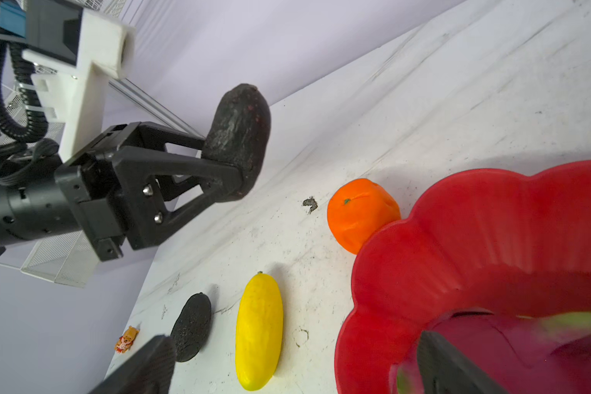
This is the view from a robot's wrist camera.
The Euclidean distance from the gripper fingertips to the yellow oblong fruit at (259,326) is 22.8 cm.
Expressed in the hand's own frame, the displacement to the dragon fruit at (583,368) is 14.5 cm right, 4.0 cm down and 1.6 cm forward.
Aligning the TCP with the red scalloped fruit bowl at (549,243) requires a shift to the right.
